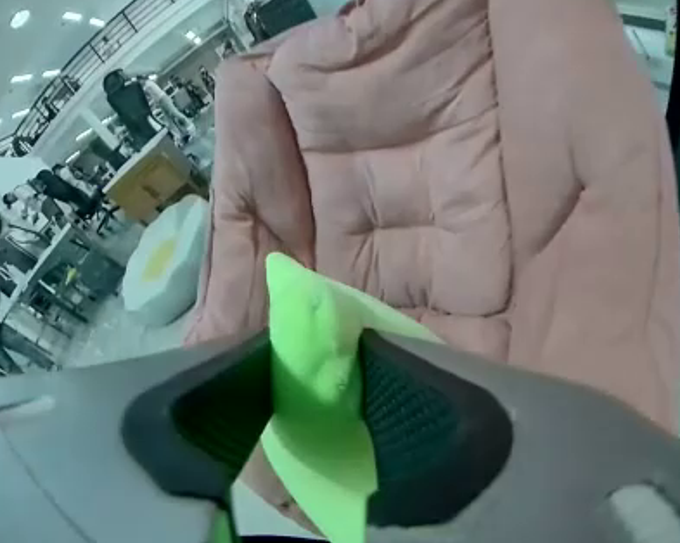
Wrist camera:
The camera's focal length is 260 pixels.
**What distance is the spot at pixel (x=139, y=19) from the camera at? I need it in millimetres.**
~2164 mm.

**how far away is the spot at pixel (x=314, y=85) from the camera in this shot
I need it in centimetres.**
~33.6 cm.

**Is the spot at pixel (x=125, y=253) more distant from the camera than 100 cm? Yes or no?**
Yes.

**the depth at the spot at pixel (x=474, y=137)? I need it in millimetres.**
~303 mm.

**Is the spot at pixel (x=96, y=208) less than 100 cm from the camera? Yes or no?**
No.

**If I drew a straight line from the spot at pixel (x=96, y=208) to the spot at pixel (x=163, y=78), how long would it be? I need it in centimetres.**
~232.2 cm.

